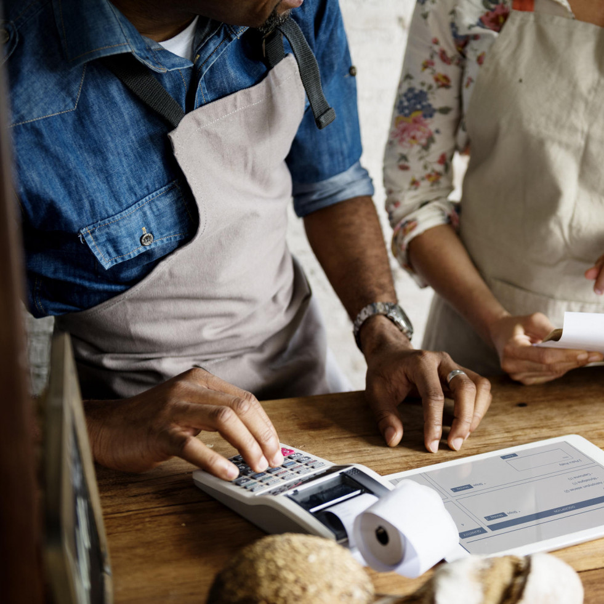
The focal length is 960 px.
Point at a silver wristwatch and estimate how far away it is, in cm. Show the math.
Position in the image: (386, 312)
Edges: (354, 319), (408, 317)
Size in pixels = √((408 − 354)² + (319 − 317)²) = 54 px
True size ≈ 7.3 cm
Depth = focal length × true size ÷ size in pixels = 960 × 7.3 ÷ 54 = 129.8 cm
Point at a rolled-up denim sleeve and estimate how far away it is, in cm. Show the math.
Position in the image: (332, 189)
Edges: (293, 203), (370, 177)
Size in pixels = √((370 − 293)² + (203 − 177)²) = 81 px
True size ≈ 11.8 cm
Depth = focal length × true size ÷ size in pixels = 960 × 11.8 ÷ 81 = 139.9 cm
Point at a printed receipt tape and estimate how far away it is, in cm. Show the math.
Position in the image: (399, 528)
Edges: (329, 510), (458, 537)
Size in pixels = √((458 − 329)² + (537 − 510)²) = 132 px
True size ≈ 11.8 cm
Depth = focal length × true size ÷ size in pixels = 960 × 11.8 ÷ 132 = 85.8 cm
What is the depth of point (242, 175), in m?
1.205
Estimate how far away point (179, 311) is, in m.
1.198
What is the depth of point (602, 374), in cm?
124.2
